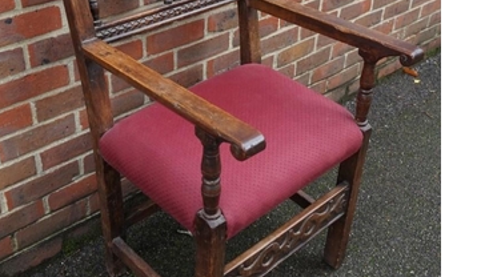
Judging by the image, how wide do you think the chair armrest at pixel <179, 100> is?

around 0.05 metres

Give me the longest visible dimension of the red upholstered seat.

around 0.58 metres

For this image, determine the depth of the chair armrest at pixel <179, 100>.

around 1.61 metres

